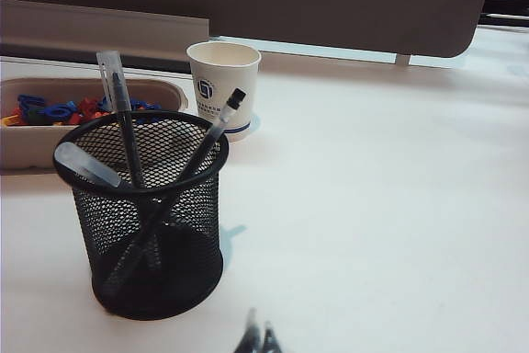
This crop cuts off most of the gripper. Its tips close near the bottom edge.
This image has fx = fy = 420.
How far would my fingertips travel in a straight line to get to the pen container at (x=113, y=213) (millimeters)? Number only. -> 143
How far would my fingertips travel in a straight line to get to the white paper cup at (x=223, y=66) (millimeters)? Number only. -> 325
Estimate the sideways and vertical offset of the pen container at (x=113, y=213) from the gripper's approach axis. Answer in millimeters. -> 87 to the left and 45 down
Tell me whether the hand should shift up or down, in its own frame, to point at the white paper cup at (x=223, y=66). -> down
